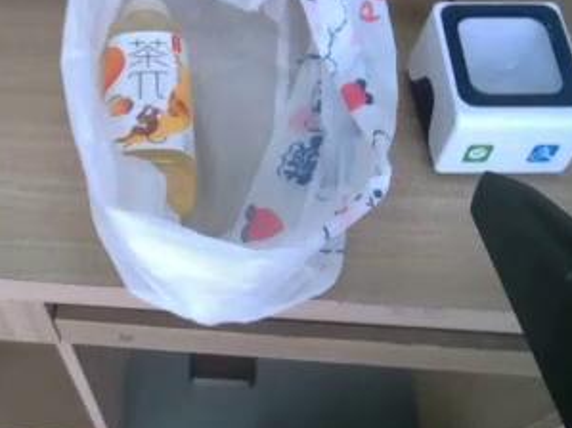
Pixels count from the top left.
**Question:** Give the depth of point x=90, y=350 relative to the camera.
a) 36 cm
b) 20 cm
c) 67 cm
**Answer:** c

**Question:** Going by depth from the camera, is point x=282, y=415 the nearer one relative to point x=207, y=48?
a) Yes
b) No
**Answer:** b

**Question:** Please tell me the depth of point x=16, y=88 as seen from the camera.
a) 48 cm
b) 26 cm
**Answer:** a

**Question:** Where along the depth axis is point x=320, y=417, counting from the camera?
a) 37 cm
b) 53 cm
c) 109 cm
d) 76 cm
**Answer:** c

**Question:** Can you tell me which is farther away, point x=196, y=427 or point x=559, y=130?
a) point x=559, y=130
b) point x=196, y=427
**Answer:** b

